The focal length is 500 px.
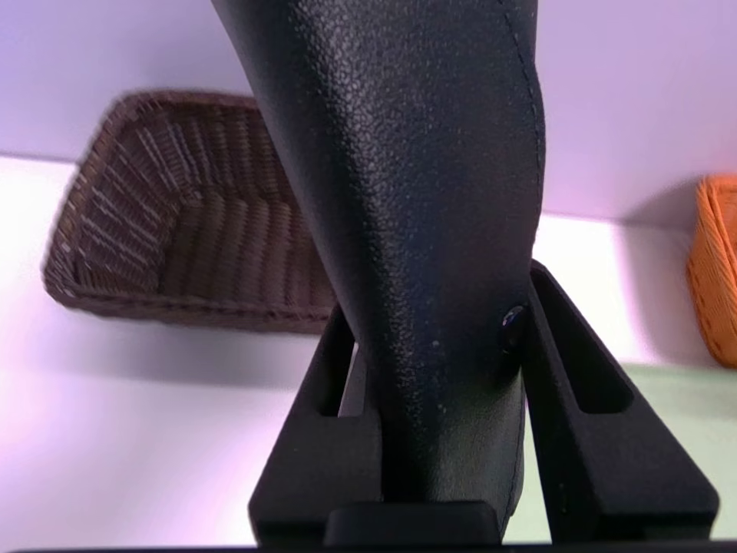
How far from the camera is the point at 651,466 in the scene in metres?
0.06

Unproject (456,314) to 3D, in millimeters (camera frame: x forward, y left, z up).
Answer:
(76, -14, -6)

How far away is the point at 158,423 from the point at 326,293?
163 mm

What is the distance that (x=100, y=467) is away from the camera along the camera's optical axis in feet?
1.20

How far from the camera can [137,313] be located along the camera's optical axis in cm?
32.3

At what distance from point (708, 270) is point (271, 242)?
38.9 cm

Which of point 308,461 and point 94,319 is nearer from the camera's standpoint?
point 308,461

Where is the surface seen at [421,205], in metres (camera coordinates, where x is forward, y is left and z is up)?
(0.066, -0.007, 0.009)

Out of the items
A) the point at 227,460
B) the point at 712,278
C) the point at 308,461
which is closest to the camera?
the point at 308,461

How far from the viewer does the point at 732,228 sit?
18.00 inches

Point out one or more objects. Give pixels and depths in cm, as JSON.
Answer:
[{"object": "long black soft case", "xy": [411, 191], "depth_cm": 6.4}]

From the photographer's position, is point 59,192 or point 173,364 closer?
point 173,364

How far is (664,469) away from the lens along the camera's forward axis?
0.208 ft

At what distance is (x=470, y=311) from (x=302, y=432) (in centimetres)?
3.2

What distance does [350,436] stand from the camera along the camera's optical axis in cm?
7.5

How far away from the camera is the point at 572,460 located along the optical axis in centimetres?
7.1

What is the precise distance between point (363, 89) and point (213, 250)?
41.5 centimetres

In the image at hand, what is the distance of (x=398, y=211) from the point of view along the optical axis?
2.52 inches
